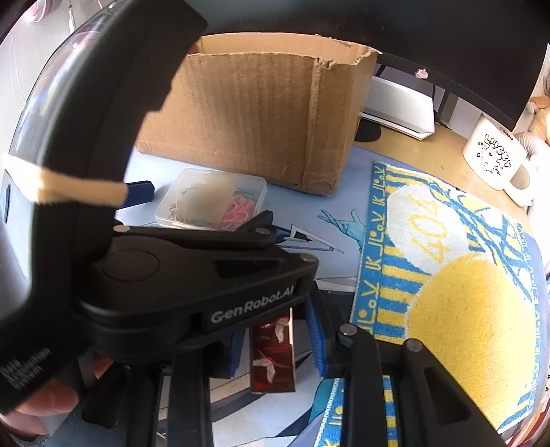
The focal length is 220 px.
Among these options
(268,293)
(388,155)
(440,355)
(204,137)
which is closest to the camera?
(268,293)

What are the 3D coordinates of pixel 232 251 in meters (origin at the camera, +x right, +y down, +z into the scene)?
(-0.016, 0.011, 0.084)

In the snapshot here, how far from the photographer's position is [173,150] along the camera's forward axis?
0.623ft

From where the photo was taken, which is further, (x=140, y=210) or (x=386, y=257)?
(x=140, y=210)

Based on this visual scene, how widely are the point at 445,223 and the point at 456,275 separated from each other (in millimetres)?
52

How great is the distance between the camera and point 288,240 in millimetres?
152

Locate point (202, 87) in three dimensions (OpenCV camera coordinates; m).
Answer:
(-0.048, -0.090, 0.121)

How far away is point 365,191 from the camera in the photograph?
18.2cm

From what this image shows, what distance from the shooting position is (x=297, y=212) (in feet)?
0.546

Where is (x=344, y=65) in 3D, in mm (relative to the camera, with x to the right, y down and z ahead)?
(34, -79, 86)

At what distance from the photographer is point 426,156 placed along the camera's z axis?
0.229 metres

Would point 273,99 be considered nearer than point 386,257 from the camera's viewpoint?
Yes

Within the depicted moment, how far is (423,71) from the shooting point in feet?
0.565

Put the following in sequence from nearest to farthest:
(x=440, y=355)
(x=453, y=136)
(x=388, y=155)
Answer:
(x=440, y=355) < (x=388, y=155) < (x=453, y=136)

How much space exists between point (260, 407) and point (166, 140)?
219 millimetres

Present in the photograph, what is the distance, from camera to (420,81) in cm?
20.7

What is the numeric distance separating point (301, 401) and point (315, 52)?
12.21 inches

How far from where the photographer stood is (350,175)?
0.193m

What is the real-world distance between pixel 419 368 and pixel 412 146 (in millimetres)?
276

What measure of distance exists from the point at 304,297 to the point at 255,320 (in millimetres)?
28

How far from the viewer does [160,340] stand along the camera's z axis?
0.043m

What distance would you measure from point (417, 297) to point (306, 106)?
0.460 feet

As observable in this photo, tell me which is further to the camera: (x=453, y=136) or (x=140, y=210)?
(x=453, y=136)
